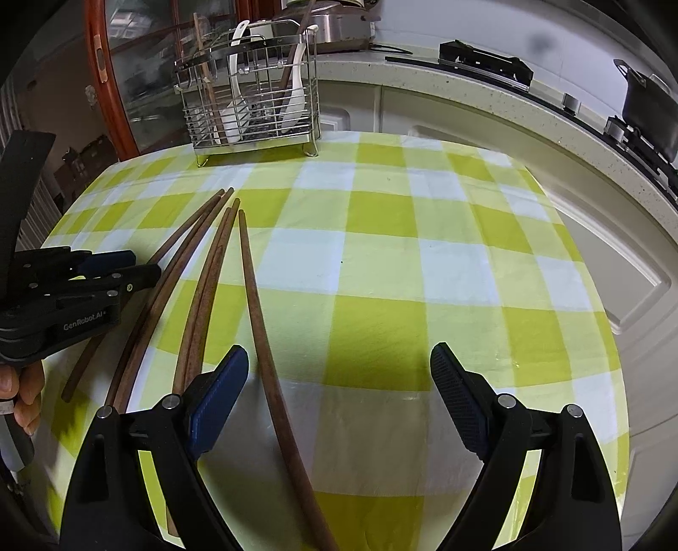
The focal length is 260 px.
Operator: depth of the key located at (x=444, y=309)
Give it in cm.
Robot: not in frame
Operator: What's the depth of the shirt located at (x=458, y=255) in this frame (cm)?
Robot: not found
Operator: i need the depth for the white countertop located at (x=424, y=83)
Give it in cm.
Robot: 29.1
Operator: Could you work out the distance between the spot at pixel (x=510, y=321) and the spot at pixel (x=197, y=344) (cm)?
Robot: 20.3
